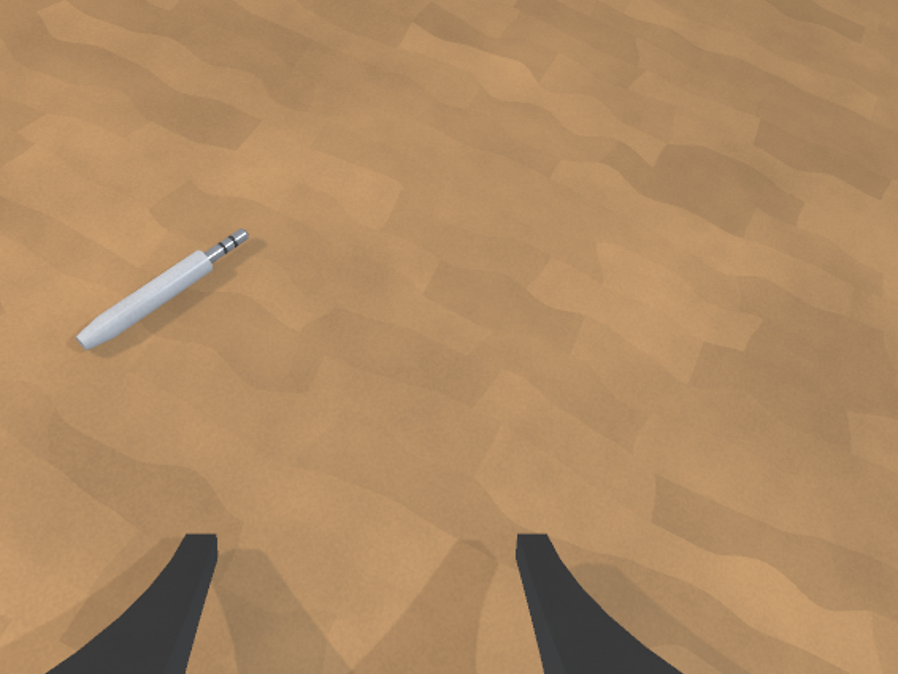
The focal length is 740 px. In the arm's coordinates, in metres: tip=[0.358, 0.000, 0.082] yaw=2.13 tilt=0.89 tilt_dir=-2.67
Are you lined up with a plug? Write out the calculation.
Plug: pixel (156, 292)
Spot straight below the gripper: (364, 553)
Error right in the picture ≈ -0.055 m
Error up in the picture ≈ 0.061 m
Picture right, in the arm's axes = (cos(yaw), sin(yaw)) = (cos(2.13), sin(2.13)) = (-0.531, 0.848)
Picture up, in the arm's axes = (-sin(yaw), cos(yaw)) = (-0.848, -0.531)
Move = error right × picture right + error up × picture up = -0.055 × (-0.531, 0.848) + 0.061 × (-0.848, -0.531) = (-0.023, -0.079) m
Goal = tip + move = (0.358, 0.000) + (-0.023, -0.079) = (0.335, -0.079) m
Length of the move = √((-0.023)² + (-0.079)²) = 0.082 m
Lined up (within 0.02 m)? 0.082 ≥ 0.02, so no
